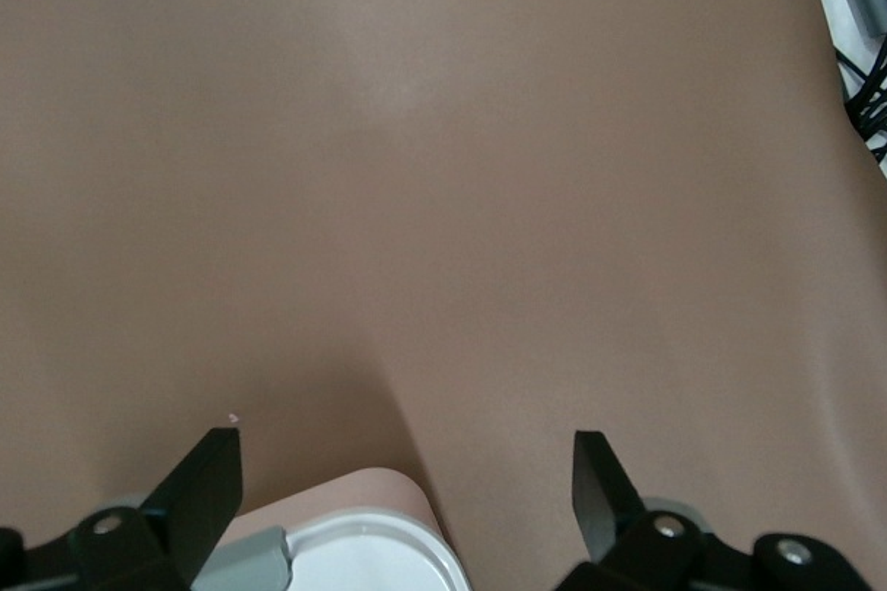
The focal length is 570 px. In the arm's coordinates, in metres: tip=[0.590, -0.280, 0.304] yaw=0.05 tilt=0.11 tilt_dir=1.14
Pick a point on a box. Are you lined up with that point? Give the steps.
Box: at (355, 539)
Where the gripper would land: (413, 324)
Error right in the picture ≈ -0.034 m
Error up in the picture ≈ -0.100 m
Picture right, in the arm's axes = (cos(yaw), sin(yaw)) = (cos(0.05), sin(0.05)) = (0.999, 0.050)
Picture up, in the arm's axes = (-sin(yaw), cos(yaw)) = (-0.050, 0.999)
Move = error right × picture right + error up × picture up = -0.034 × (0.999, 0.050) + (-0.100) × (-0.050, 0.999) = (-0.029, -0.102) m
Goal = tip + move = (0.590, -0.280) + (-0.029, -0.102) = (0.561, -0.382) m
Distance to move = √((-0.029)² + (-0.102)²) = 0.106 m
Lined up (within 0.02 m)? 0.106 ≥ 0.02, so no
